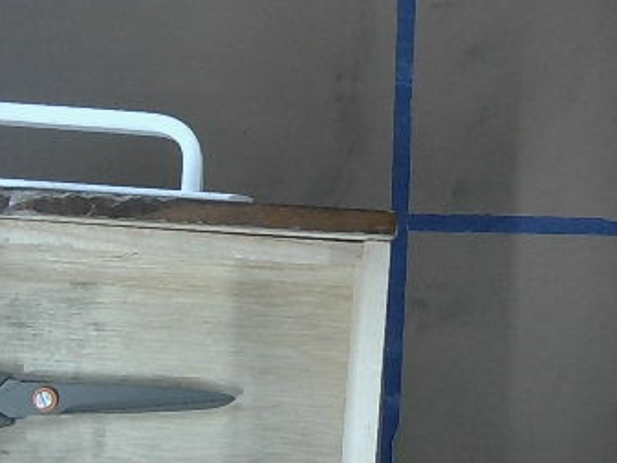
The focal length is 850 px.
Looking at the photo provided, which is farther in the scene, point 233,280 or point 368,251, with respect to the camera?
point 233,280

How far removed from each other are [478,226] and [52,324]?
0.794ft

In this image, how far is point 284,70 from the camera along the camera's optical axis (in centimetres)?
47.7

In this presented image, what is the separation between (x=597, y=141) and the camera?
480 millimetres

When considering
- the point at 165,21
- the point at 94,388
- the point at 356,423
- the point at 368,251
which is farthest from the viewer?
the point at 165,21

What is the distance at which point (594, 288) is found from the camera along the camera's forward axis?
0.49 m

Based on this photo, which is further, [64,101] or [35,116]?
[64,101]

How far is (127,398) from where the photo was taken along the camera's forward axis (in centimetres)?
36.5

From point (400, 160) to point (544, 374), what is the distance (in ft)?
0.49

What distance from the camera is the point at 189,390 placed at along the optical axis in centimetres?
36.8

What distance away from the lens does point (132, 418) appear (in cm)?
36.9

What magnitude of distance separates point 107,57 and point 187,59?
4.5cm

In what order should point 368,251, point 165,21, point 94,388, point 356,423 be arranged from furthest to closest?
1. point 165,21
2. point 94,388
3. point 356,423
4. point 368,251

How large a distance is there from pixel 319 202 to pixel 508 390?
156 millimetres

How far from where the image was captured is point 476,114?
47.9cm

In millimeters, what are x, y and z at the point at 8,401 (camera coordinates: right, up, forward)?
(-129, -73, 362)

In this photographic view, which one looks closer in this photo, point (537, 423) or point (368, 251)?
point (368, 251)

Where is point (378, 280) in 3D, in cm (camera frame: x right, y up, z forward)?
(2.7, -1.9, 32.4)

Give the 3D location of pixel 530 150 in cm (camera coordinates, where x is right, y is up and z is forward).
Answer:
(12.5, 4.5, 48.1)

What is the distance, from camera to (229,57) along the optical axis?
0.48 metres

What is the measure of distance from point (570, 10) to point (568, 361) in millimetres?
199

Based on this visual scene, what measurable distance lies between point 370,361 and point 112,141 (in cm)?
22.6

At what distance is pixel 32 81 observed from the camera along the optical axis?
18.77 inches
